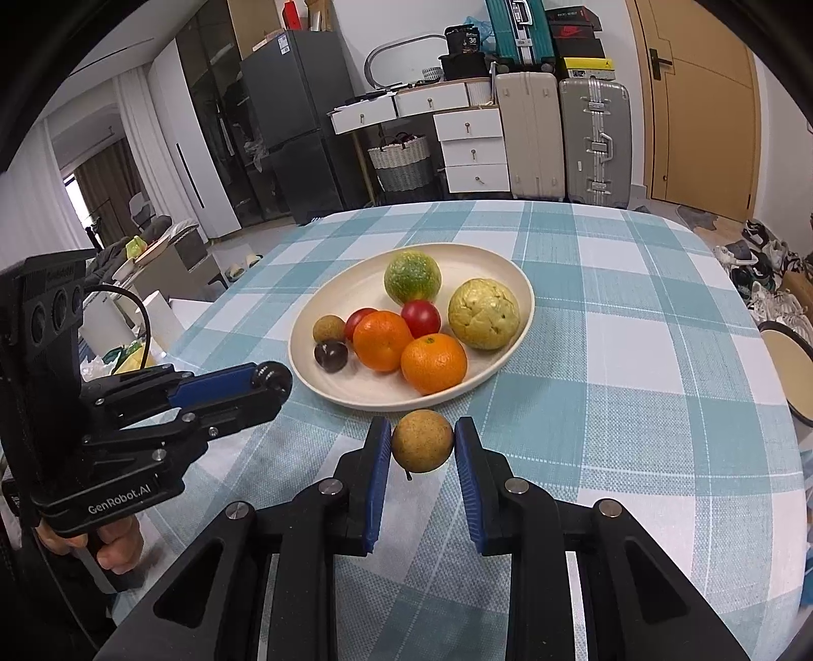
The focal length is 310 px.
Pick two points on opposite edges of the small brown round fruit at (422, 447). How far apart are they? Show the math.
Real size ≈ 2.5 cm
Opposite edges: (422, 410), (422, 472)
Size in pixels = 472 − 410 = 62 px
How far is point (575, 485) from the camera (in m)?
0.140
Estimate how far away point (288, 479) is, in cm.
17.7
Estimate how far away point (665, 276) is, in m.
0.239
